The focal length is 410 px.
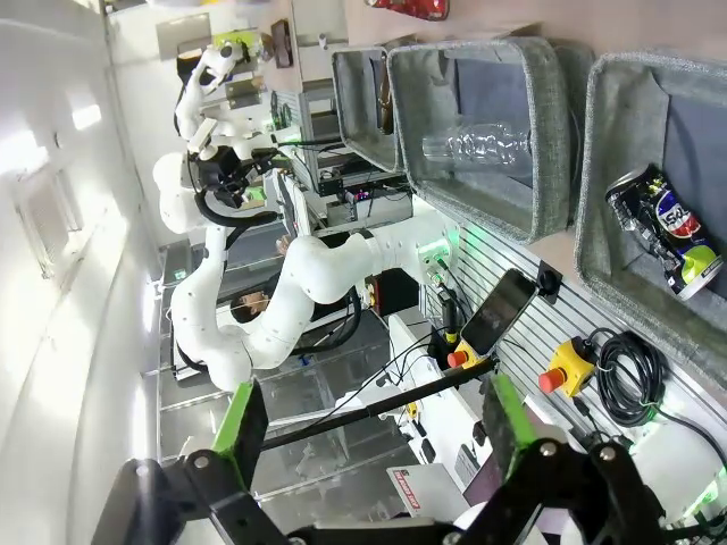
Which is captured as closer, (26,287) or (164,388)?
(26,287)

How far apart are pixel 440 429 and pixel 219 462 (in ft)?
3.684

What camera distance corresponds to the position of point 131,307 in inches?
143.86

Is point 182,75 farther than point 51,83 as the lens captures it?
Yes

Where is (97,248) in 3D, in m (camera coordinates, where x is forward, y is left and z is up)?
(3.085, 2.353, 0.282)

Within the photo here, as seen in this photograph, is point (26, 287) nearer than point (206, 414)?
Yes

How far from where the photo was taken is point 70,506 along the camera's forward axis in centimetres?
151.5

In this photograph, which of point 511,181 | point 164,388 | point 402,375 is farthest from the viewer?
point 164,388

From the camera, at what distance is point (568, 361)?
638 millimetres

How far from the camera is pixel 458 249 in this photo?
99.8 centimetres

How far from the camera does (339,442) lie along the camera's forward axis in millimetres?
3135

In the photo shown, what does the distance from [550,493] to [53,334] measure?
2744mm

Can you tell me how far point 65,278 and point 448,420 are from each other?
268.3 centimetres

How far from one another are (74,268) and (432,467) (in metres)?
2.814

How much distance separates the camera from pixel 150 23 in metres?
4.073

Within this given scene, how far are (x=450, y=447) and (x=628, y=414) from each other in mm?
627

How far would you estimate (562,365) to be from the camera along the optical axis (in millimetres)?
648

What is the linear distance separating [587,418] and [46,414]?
93.50 inches

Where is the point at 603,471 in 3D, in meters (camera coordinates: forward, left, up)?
(0.088, -0.064, -0.051)

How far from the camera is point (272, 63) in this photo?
2305 mm

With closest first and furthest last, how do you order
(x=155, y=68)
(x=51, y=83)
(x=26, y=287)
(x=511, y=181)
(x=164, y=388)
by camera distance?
(x=511, y=181) → (x=26, y=287) → (x=51, y=83) → (x=164, y=388) → (x=155, y=68)

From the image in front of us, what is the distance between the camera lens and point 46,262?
6.752ft

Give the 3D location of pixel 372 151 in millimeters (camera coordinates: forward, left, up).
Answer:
(817, -17, 264)
